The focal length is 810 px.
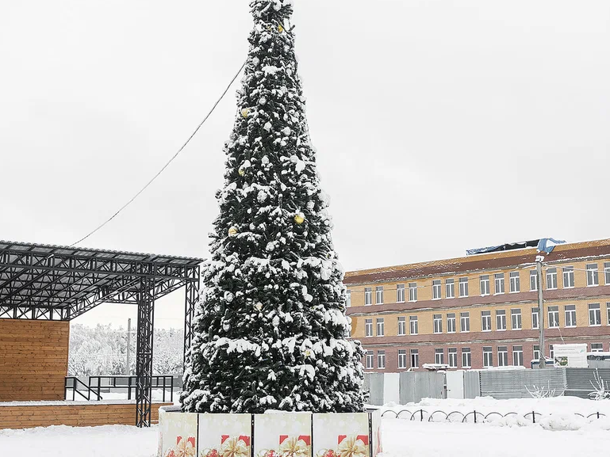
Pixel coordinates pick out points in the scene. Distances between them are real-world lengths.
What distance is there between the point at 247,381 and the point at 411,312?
178ft

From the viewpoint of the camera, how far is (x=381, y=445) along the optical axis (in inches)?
830

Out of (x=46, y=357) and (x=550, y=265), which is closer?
(x=46, y=357)

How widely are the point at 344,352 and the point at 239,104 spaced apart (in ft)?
21.7

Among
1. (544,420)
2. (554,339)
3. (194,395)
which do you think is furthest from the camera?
(554,339)

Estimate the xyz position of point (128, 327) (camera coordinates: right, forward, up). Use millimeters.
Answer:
(-16152, 74852, -9071)

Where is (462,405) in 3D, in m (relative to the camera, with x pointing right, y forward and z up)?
(6.96, 36.12, -7.82)

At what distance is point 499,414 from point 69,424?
16.4 metres

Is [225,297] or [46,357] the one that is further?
[46,357]

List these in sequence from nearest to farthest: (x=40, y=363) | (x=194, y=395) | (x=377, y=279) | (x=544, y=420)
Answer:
(x=194, y=395), (x=544, y=420), (x=40, y=363), (x=377, y=279)

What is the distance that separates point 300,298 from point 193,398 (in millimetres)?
3319

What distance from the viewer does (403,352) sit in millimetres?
71460

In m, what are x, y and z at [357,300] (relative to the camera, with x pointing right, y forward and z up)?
(4.91, 76.01, -6.74)

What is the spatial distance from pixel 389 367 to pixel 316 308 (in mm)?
54899

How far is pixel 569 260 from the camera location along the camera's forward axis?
6132cm

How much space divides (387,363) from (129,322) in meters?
23.3

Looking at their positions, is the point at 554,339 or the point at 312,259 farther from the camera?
the point at 554,339

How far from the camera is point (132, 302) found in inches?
1576

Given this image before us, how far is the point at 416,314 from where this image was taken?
70.9m

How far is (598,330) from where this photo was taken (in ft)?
193

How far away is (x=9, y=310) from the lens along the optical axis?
4342cm

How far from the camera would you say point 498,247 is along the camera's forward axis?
68.8m

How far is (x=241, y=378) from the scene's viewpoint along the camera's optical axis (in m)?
18.3
